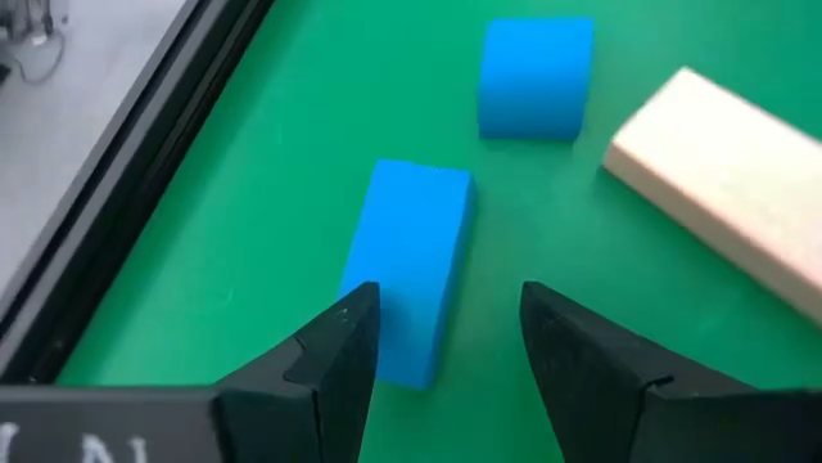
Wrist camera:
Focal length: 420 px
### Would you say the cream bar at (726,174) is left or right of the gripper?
right

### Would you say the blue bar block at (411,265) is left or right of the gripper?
left

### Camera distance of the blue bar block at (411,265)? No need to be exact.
0.11 meters

